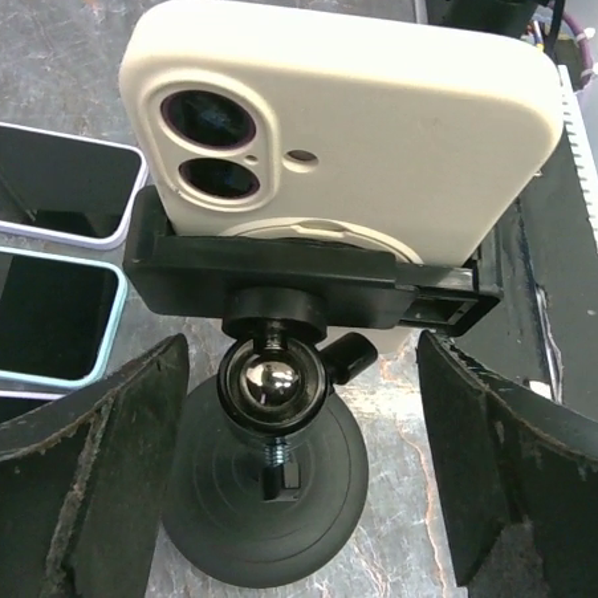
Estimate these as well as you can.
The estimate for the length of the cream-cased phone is three inches.
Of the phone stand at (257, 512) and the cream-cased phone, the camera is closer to the cream-cased phone.
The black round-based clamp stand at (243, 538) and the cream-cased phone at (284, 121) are nine inches apart.
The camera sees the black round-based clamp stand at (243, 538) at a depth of ten inches.
